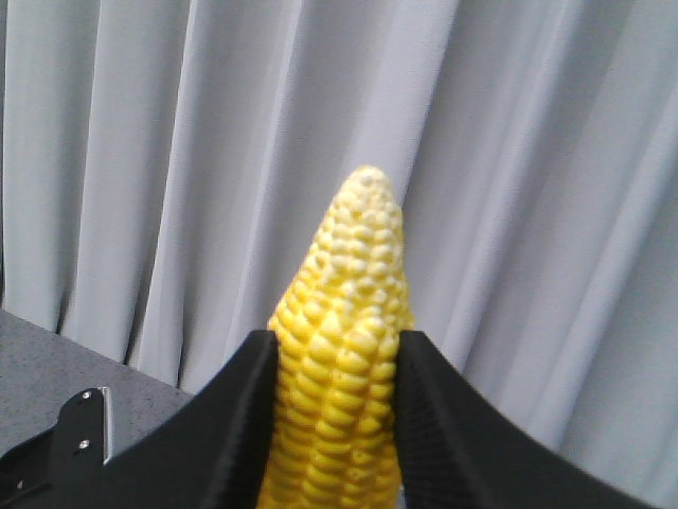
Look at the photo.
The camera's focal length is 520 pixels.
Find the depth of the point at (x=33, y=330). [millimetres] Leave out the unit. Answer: 752
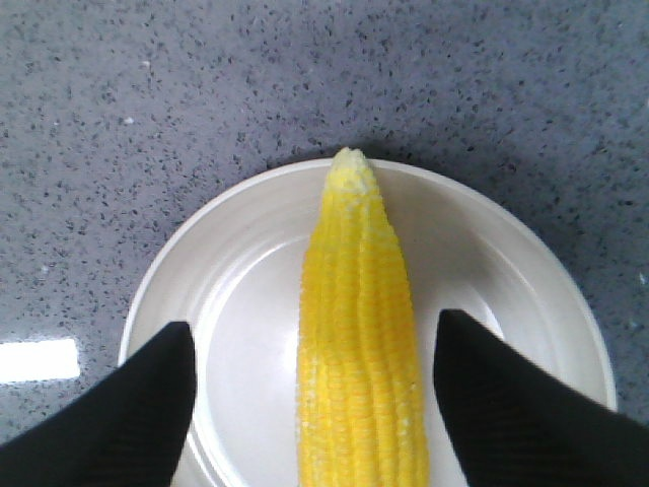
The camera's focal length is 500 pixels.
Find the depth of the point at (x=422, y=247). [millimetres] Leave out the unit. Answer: 183
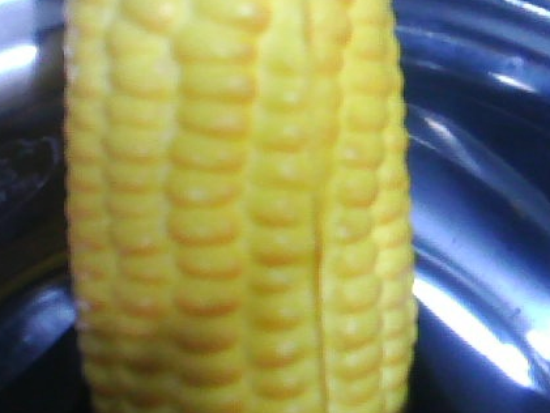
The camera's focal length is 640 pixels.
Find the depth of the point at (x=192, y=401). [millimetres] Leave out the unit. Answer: 83
